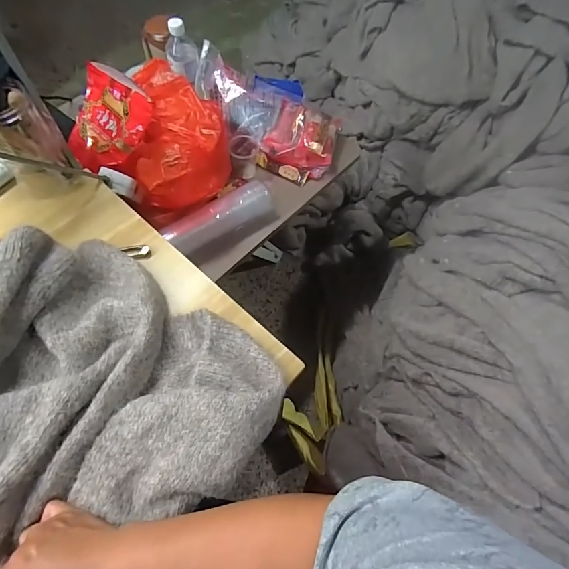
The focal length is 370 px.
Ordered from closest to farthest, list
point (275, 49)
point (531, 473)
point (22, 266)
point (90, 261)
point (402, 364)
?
1. point (22, 266)
2. point (90, 261)
3. point (531, 473)
4. point (402, 364)
5. point (275, 49)

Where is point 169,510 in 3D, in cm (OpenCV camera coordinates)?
(-11.9, 23.5, 38.7)

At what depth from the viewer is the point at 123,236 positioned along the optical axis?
0.560 m

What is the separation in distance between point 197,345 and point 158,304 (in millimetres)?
75

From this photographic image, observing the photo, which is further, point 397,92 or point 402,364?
point 397,92

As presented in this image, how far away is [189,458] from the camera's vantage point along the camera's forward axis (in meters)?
0.393

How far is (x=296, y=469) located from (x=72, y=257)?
85.5cm

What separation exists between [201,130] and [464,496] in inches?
33.79

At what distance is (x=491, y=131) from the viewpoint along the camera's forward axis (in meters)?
1.035

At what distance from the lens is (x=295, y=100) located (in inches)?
34.81

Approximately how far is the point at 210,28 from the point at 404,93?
1468 mm

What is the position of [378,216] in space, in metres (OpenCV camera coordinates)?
(0.323, -0.233, 1.279)

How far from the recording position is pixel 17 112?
491 mm

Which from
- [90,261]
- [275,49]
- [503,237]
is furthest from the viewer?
[275,49]

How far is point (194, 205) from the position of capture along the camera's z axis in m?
0.777

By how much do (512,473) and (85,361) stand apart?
0.749 m

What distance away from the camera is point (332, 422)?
3.398 ft

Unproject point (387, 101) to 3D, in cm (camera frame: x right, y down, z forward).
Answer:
(34.0, -60.5, 123.3)

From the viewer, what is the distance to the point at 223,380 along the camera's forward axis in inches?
16.84

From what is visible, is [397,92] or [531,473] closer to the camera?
[531,473]

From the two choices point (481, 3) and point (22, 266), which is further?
point (481, 3)

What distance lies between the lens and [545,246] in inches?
28.53

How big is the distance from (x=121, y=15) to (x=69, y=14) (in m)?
0.259
